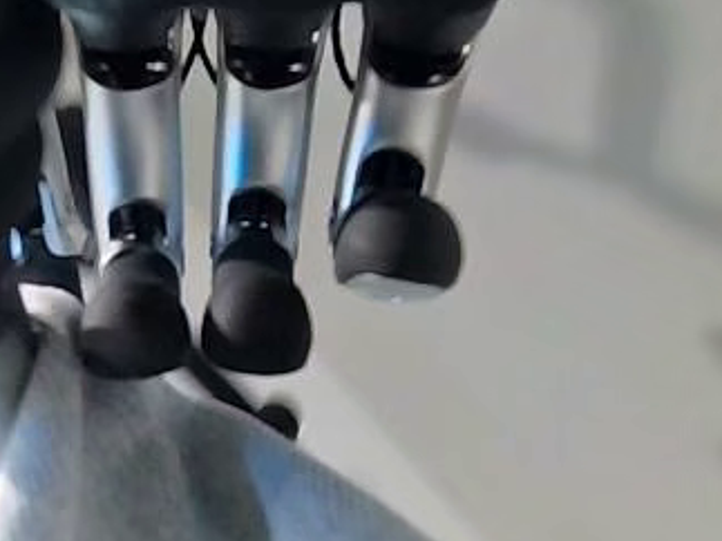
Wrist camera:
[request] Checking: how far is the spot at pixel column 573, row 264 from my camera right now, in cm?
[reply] 44.3 centimetres
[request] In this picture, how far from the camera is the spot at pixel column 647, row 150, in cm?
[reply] 39.0 centimetres
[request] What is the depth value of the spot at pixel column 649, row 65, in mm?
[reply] 376 millimetres
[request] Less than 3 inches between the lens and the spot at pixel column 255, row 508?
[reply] nope
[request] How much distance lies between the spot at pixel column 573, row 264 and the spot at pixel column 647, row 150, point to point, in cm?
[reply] 7.7 centimetres
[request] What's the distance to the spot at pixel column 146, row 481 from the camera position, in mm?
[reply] 101 millimetres
